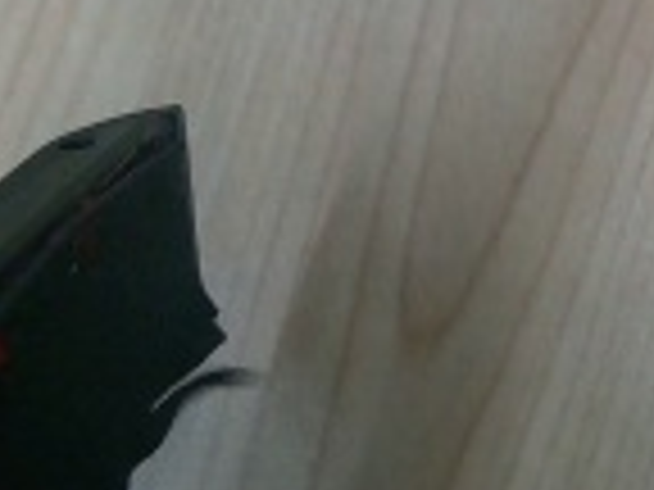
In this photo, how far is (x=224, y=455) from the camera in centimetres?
11.7

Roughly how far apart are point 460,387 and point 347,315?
1.5 centimetres

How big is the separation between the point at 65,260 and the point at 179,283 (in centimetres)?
1.6

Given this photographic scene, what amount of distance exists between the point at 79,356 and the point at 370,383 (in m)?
0.048

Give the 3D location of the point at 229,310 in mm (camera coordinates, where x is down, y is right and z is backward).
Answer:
(7, -11, -119)

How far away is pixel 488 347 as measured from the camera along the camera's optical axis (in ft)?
0.363

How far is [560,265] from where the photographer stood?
0.360ft

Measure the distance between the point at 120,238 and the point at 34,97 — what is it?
0.059 metres

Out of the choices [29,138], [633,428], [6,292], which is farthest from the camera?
[29,138]

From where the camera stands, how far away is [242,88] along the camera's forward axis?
122mm

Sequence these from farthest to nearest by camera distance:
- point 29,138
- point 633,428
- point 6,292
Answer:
point 29,138 → point 633,428 → point 6,292

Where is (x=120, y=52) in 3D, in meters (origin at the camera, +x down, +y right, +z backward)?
(-0.024, -0.025, -0.127)

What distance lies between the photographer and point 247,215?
0.120 m

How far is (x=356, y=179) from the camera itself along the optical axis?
0.384ft

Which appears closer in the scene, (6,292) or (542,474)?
(6,292)

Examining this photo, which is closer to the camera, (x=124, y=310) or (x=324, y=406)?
(x=124, y=310)

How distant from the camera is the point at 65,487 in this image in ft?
0.239

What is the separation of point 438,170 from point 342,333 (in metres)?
0.021

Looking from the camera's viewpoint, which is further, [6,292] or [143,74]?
[143,74]

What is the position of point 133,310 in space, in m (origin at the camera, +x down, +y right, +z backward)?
(0.005, -0.014, -0.078)

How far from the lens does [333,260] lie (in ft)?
0.382

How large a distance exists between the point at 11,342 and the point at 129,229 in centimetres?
1.6

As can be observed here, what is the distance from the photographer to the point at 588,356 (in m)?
0.108
